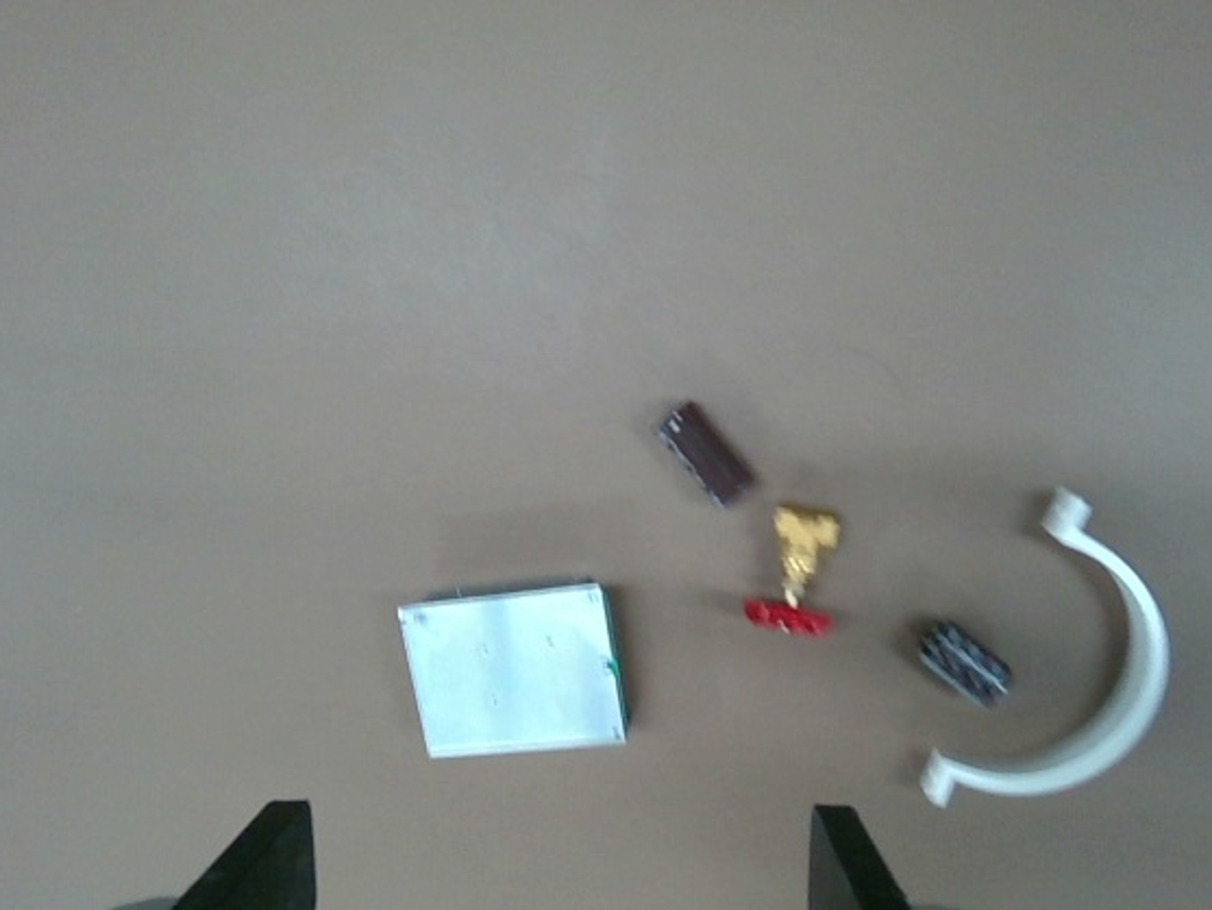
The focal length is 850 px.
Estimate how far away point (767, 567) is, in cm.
51.9
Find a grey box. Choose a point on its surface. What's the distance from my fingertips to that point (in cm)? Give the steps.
Where the fingertips would meet: at (561, 850), depth ≈ 16.4 cm
Grey box: at (512, 665), depth ≈ 51.6 cm
Forward = object depth - fingertip depth = 51.6 - 16.4 = 35.2 cm
Right of the fingertips ≈ -5.2 cm
Down from the fingertips ≈ 1.9 cm
Distance = √(forward² + right² + down²) = √(35.2² + (-5.2)² + 1.9²) = 35.6 cm
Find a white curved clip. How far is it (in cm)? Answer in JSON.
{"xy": [1089, 752], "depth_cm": 49.2}
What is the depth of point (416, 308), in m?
0.517
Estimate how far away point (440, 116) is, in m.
0.492
